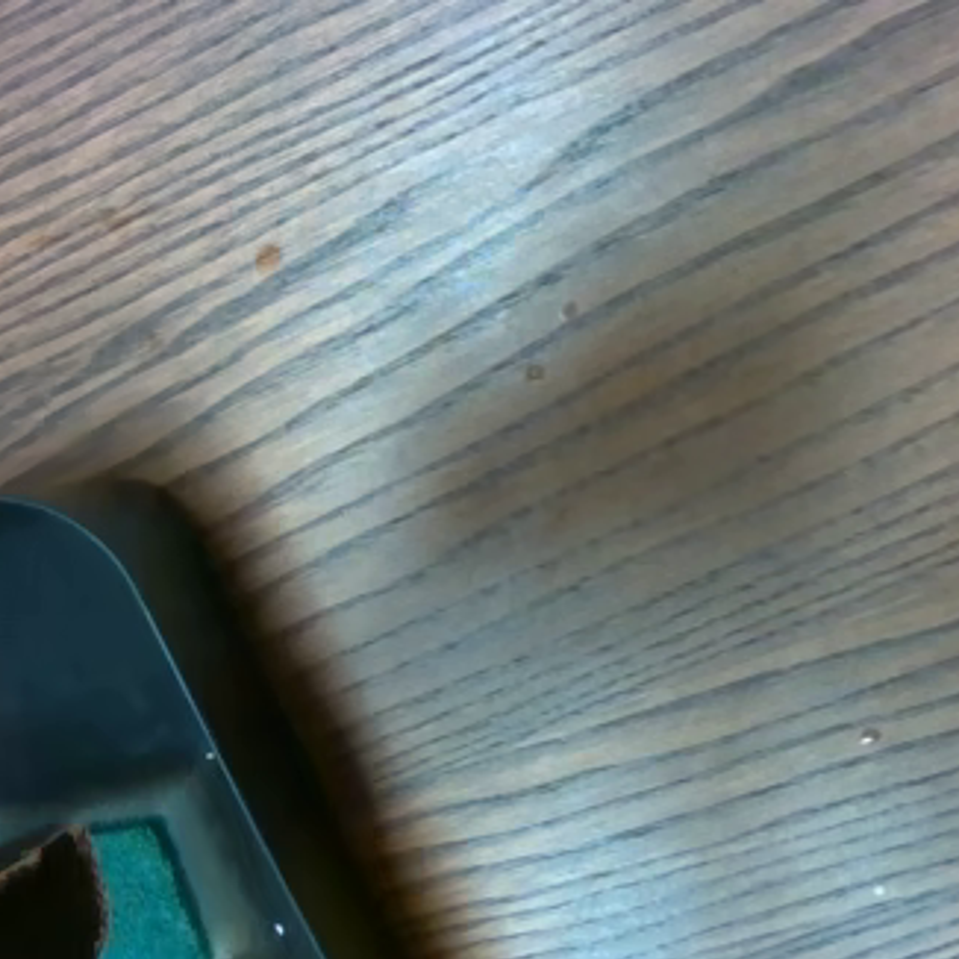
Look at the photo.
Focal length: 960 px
[request] how far forward must the claw go to be level with the sponge located at [151, 942]
1: 3.4 centimeters 2: 7.3 centimeters
[reply] 2
[request] how much to nudge the hand left or right for the sponge located at [151, 942]
1: left by 8.5 centimeters 2: right by 8.5 centimeters
[reply] 1
